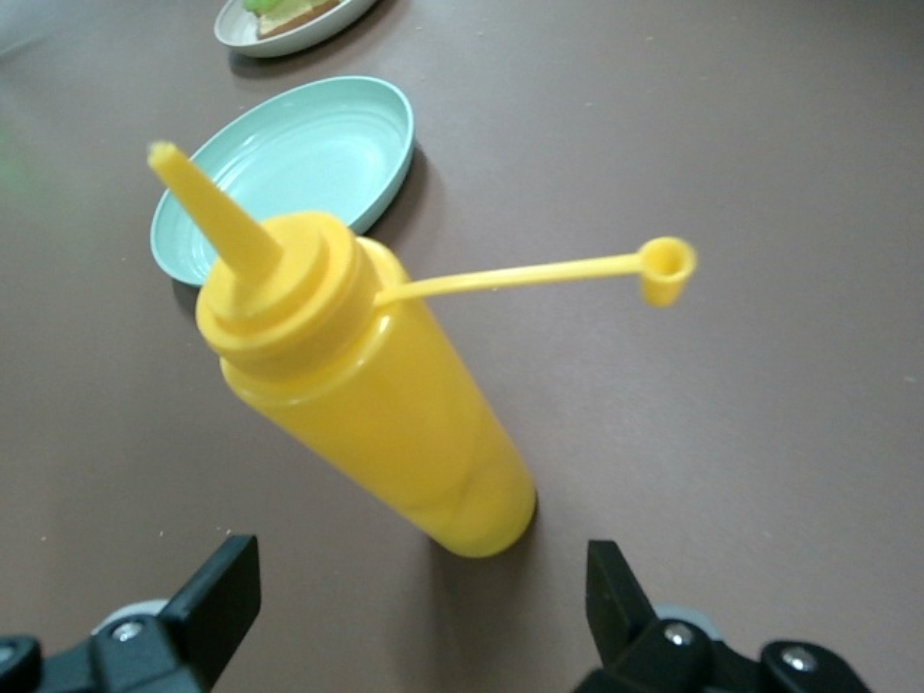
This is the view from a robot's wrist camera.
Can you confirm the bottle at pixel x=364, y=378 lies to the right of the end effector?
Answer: No.
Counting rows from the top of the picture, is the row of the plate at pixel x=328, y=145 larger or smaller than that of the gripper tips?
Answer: The row number is smaller for the plate at pixel x=328, y=145.
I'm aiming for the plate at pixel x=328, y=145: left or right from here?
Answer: In this image, the plate at pixel x=328, y=145 sits on the gripper's left.
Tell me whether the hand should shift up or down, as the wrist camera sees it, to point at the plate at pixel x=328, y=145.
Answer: To line up on the plate at pixel x=328, y=145, the camera view shows the gripper should go up.
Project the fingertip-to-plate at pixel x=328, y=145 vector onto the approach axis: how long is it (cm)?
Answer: Projected onto the approach axis, the distance from the fingertips to the plate at pixel x=328, y=145 comes to 27.0 centimetres.
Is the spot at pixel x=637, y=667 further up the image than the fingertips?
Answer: No.
